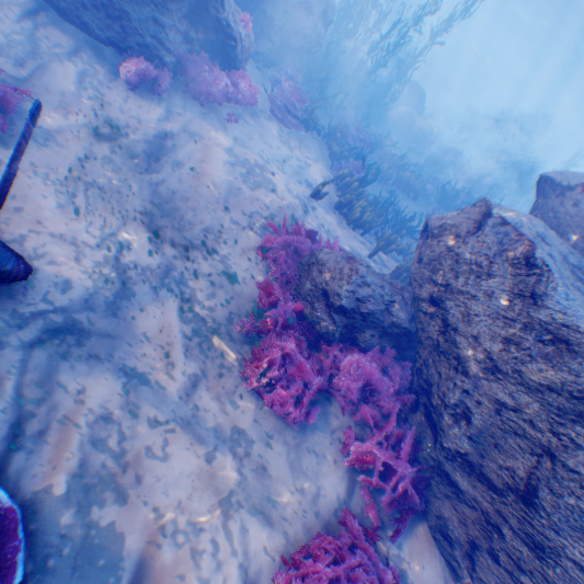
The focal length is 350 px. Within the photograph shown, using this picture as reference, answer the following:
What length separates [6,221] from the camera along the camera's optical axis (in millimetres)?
4531

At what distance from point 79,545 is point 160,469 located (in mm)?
981

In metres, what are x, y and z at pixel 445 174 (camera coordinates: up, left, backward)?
(7.57, -9.92, -23.74)

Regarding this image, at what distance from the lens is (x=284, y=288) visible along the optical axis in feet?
21.7

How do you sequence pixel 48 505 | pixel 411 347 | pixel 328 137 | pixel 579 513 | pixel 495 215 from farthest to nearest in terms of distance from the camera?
pixel 328 137
pixel 411 347
pixel 495 215
pixel 579 513
pixel 48 505

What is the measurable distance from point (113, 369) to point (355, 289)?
3.69 meters

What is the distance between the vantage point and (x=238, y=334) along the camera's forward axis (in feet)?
18.3

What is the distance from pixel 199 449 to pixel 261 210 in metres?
5.21

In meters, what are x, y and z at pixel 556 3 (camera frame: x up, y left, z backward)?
(23.97, -21.96, -31.68)

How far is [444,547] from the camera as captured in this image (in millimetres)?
4932

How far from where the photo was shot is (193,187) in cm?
712

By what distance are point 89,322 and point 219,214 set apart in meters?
3.53

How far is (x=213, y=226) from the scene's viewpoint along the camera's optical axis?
682 cm

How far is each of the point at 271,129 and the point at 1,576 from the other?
35.2 feet

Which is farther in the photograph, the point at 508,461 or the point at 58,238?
the point at 58,238

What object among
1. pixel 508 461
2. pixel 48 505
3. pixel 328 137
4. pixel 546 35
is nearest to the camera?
pixel 48 505

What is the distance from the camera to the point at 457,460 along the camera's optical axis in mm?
4800

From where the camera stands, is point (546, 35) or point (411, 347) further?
point (546, 35)

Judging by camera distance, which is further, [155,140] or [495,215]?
[155,140]

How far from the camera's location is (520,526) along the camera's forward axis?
403 cm

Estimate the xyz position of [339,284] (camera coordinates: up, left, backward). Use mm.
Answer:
(115, -757, -5775)

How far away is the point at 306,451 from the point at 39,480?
3189 millimetres

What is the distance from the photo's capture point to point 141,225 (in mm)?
5919
